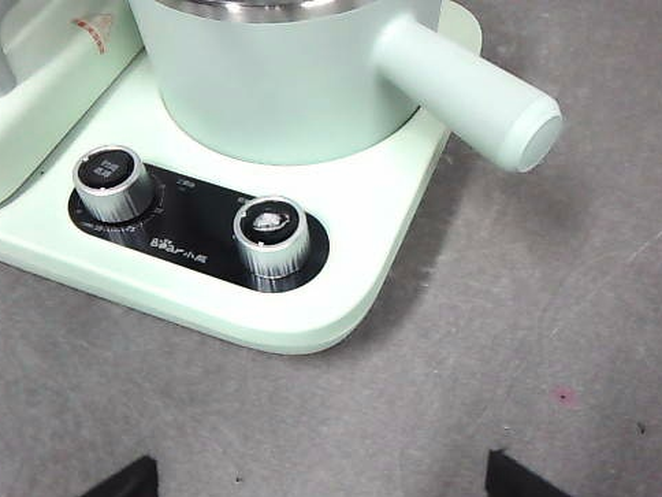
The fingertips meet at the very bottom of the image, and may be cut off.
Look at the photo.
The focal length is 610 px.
how far till the fingertips are even with the steamer near (282, 82)
A: 292 mm B: 192 mm C: 126 mm
B
How much do the fingers need to go left or right to get in line with the steamer near (282, 82)? No need to be exact.
left 17 mm
wrist view, fingers at the steamer near (282, 82), up or down?
A: down B: up
B
